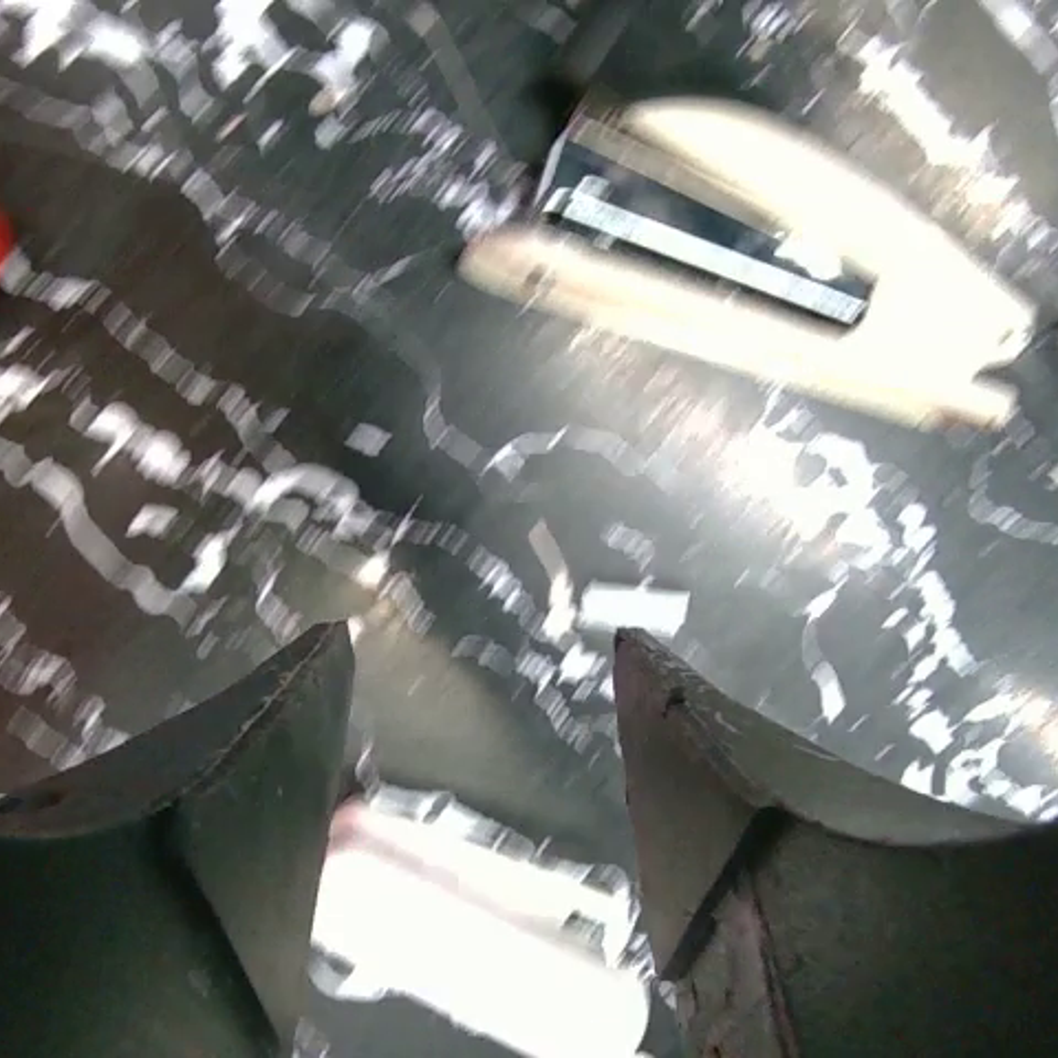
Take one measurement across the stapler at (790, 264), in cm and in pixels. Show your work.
Real size ≈ 13.3 cm
Edges: (554, 146), (993, 367)
Size in pixels = √((993 − 554)² + (367 − 146)²) = 491 px
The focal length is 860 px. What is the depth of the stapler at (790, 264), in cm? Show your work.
Distance = focal length × real size / size in pixels = 860 × 13.3 / 491 = 23.3 cm
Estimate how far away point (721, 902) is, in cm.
8.4
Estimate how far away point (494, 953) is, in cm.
23.9
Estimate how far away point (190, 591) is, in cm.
26.1
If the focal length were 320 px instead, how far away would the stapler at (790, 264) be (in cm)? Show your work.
Distance = focal length × real size / size in pixels = 320 × 13.3 / 491 = 8.7 cm
